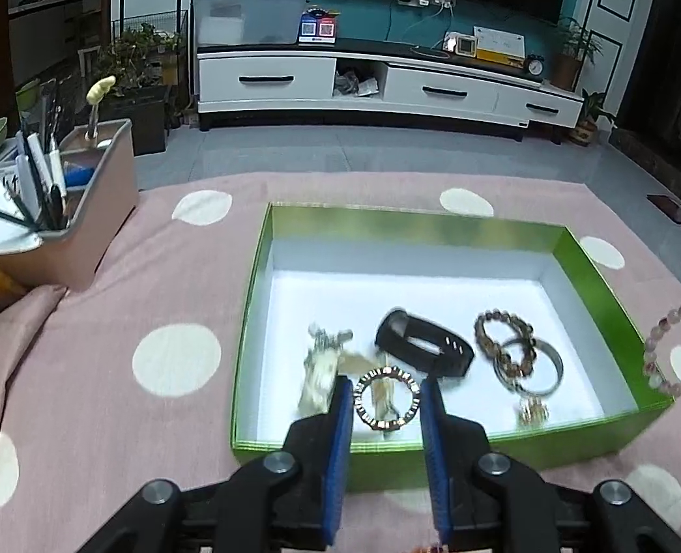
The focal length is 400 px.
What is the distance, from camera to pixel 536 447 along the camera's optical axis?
18.9 centimetres

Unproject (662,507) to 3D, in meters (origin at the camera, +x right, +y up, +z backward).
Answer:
(0.241, -0.180, -0.193)

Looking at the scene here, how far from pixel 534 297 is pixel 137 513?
0.38 m

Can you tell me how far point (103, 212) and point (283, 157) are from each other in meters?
1.24

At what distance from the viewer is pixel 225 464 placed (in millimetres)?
226

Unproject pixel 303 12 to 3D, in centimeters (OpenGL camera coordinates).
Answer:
(-18.6, 110.7, -142.0)

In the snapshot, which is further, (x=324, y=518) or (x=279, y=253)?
(x=279, y=253)

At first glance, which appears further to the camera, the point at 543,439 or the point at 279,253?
the point at 279,253

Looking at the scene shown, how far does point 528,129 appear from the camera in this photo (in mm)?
2058

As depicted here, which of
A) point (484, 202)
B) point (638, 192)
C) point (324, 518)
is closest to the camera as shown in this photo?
point (324, 518)

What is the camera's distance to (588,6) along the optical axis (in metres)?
1.66

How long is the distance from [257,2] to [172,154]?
28.25 inches

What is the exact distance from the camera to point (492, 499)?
0.07 metres

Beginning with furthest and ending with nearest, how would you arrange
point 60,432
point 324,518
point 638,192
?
1. point 638,192
2. point 60,432
3. point 324,518

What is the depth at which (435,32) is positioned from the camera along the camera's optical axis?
178.4 centimetres

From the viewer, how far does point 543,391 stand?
0.28 meters

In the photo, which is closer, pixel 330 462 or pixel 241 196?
pixel 330 462

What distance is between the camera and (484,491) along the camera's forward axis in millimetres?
68

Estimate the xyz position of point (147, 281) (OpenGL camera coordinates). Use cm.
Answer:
(-17.9, -0.4, -34.1)

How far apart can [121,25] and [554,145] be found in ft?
8.09

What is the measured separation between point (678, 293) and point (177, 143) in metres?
1.76

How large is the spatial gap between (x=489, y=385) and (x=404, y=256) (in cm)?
13.6

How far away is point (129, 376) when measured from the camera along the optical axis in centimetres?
26.5
